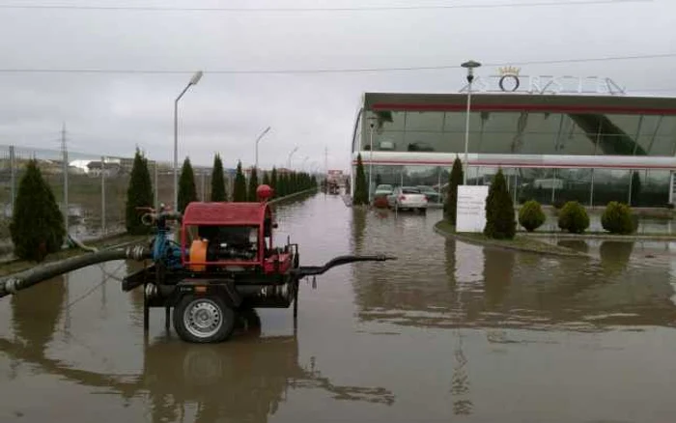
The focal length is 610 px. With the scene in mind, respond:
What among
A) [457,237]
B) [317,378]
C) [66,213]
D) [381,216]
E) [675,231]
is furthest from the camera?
[381,216]

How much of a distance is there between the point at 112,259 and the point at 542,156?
119ft

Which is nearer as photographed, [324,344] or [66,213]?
[324,344]

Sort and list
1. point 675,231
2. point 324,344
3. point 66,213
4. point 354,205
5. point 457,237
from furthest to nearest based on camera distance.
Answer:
point 354,205, point 675,231, point 457,237, point 66,213, point 324,344

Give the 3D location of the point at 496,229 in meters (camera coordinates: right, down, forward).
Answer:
(4.73, 0.53, 18.03)

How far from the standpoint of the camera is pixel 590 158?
1554 inches

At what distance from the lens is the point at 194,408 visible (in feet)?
17.0

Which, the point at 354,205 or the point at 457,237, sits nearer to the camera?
the point at 457,237

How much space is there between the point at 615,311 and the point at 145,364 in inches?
266

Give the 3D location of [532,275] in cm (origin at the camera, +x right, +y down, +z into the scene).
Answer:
(394, 130, 1227)

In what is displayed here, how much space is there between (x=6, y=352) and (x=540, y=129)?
37.7 metres

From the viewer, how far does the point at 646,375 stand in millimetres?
6152

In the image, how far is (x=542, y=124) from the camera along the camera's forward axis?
129 ft

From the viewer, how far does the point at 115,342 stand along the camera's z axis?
278 inches

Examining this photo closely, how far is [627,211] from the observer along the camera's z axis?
21.2 metres

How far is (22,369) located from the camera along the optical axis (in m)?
6.06

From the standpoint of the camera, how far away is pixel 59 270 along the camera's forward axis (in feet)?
24.4

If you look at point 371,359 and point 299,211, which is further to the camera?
point 299,211

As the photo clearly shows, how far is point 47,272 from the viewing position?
7469mm

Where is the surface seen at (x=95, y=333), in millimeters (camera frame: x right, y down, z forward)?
(-2978, 1498, 7430)

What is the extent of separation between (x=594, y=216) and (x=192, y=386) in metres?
30.4

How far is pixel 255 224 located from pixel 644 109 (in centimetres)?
3904

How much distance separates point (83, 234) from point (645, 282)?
43.8ft
